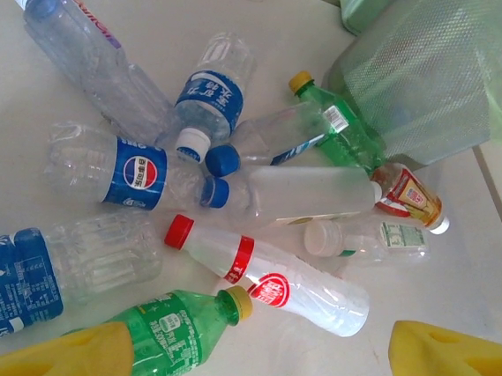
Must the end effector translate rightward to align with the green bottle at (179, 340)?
No

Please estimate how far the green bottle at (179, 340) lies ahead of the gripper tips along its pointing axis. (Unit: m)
In the pointing direction, the distance still to close between the jaws and the green bottle at (179, 340) is 0.108 m.

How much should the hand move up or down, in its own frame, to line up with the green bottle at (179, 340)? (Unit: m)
The TCP, moving up or down in the tool frame to center on the green bottle at (179, 340), needs to go 0.113 m down.

